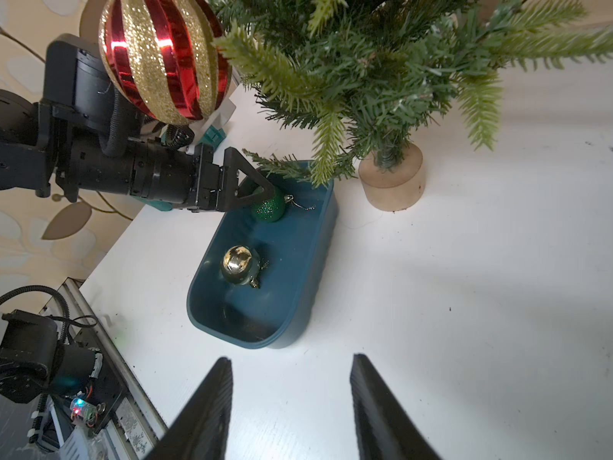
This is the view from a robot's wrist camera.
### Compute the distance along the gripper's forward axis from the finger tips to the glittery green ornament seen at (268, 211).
31.7 centimeters

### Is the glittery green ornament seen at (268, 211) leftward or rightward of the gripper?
Left

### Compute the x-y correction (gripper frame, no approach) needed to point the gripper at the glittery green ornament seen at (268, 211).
Left: 3.1 centimeters / down: 7.8 centimeters

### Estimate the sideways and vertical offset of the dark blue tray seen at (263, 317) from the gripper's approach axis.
Left: 3.3 centimeters / down: 17.5 centimeters

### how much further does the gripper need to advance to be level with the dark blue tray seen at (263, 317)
20.1 centimeters

